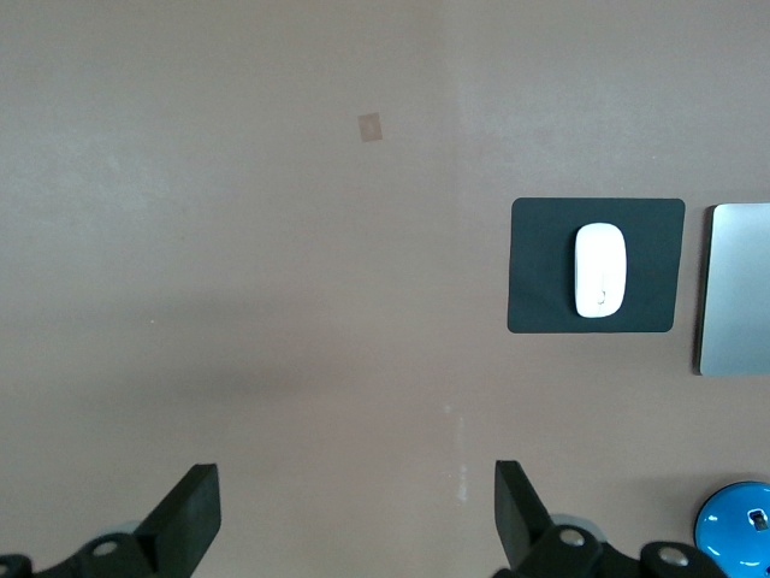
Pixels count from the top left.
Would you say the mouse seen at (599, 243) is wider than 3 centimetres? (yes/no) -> Yes
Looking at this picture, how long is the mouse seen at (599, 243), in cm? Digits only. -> 11.0
